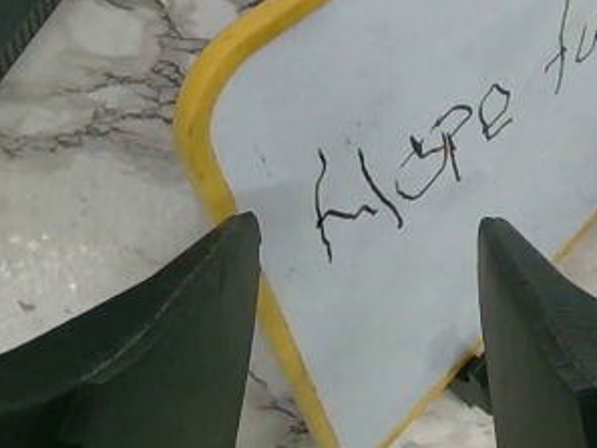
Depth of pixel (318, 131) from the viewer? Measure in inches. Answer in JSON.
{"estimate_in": 6.9}
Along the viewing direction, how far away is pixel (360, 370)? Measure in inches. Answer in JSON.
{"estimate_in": 10.2}
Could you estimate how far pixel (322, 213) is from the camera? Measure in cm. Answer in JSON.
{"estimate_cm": 19.6}
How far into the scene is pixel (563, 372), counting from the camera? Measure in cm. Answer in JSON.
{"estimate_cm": 7.6}
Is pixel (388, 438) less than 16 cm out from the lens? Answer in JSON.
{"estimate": false}
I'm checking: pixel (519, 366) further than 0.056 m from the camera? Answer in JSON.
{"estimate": true}
